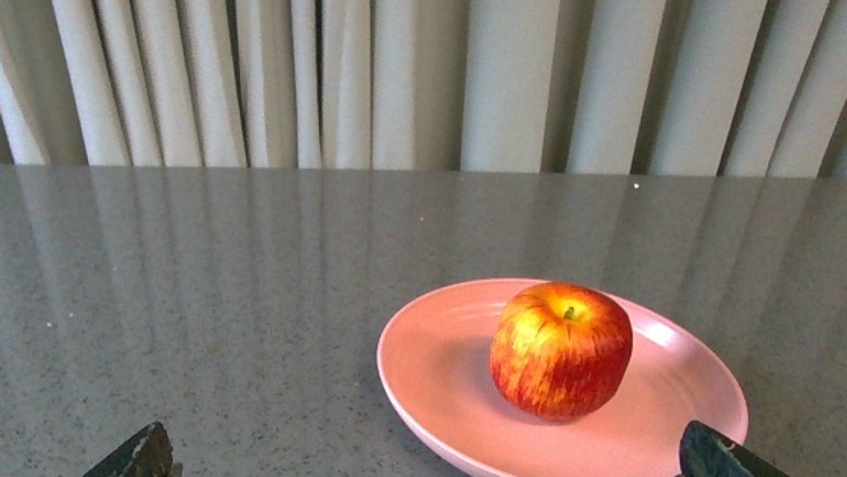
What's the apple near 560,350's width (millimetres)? 66 mm.
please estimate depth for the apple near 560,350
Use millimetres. 292 mm.
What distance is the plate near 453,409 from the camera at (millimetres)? 338 mm.
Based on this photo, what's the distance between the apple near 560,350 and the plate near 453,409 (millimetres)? 74 mm.
